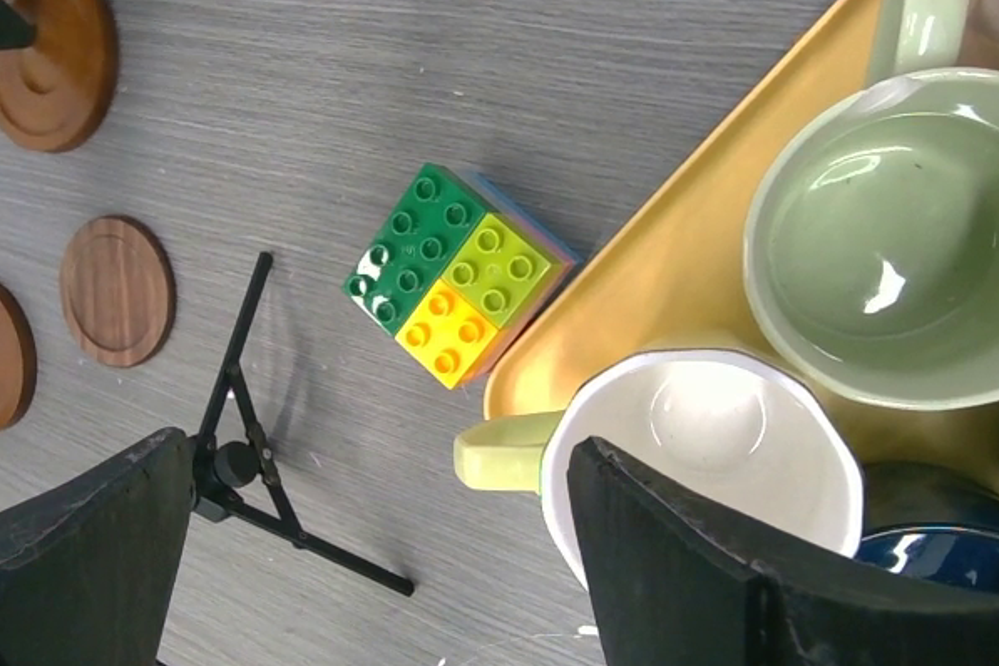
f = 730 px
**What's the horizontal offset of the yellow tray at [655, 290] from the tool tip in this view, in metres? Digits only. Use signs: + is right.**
+0.112

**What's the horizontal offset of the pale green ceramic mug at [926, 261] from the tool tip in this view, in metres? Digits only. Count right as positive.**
+0.192

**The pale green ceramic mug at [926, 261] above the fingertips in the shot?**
yes

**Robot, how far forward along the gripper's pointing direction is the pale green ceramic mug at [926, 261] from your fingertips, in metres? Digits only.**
0.108

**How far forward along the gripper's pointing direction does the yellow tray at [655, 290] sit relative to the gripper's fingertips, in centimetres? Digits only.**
13.3

